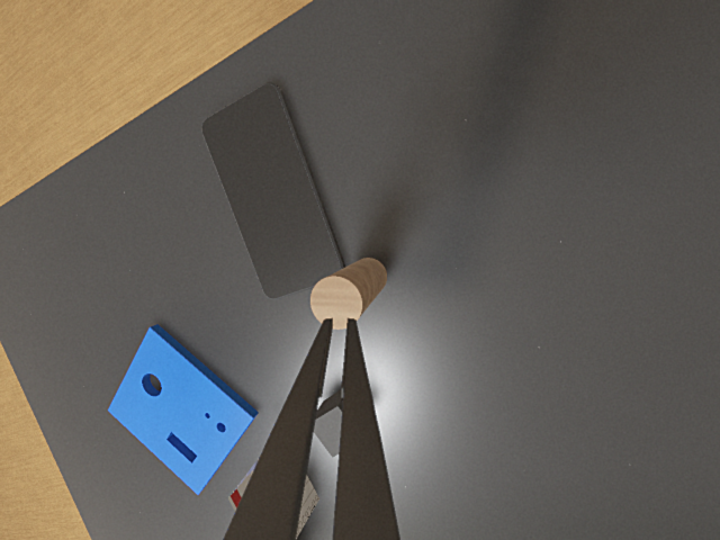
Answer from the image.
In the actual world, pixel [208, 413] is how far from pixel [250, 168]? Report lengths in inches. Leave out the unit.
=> 9
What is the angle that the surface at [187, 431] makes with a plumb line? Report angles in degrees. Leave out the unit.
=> 90
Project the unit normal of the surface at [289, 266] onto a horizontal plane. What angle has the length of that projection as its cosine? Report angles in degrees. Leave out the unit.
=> 90
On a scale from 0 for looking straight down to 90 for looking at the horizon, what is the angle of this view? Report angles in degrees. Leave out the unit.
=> 18
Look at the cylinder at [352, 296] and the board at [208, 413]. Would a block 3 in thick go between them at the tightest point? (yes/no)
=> Yes
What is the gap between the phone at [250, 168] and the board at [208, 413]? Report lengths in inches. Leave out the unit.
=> 4
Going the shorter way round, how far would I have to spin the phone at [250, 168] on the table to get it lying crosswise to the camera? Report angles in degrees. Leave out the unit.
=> 70
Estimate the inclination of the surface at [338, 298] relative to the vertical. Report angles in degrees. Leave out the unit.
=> 90
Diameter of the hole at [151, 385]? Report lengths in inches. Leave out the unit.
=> 1
